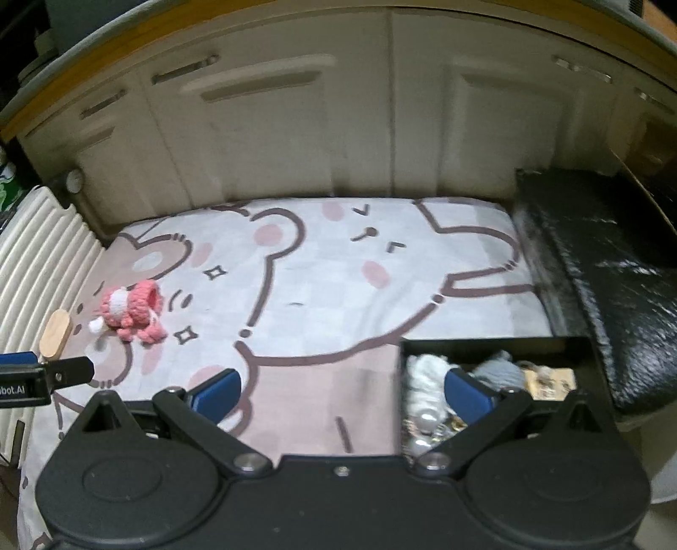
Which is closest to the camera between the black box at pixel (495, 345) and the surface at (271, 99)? black box at pixel (495, 345)
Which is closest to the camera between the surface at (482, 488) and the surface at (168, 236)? surface at (482, 488)
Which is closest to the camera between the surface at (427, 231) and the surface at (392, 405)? surface at (392, 405)
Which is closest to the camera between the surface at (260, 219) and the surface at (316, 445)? surface at (316, 445)
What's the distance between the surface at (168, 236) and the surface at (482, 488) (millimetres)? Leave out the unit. 553
